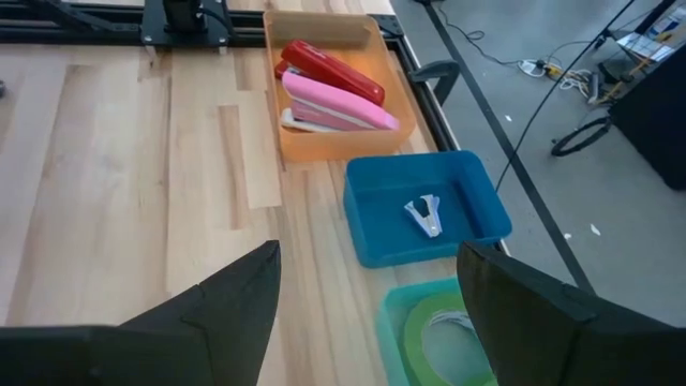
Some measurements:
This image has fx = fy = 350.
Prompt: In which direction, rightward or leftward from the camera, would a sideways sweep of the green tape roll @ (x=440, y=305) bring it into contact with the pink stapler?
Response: leftward

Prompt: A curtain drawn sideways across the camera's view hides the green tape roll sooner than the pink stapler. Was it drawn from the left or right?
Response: right

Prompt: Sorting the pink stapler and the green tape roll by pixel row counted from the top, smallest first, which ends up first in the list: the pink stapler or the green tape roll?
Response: the pink stapler

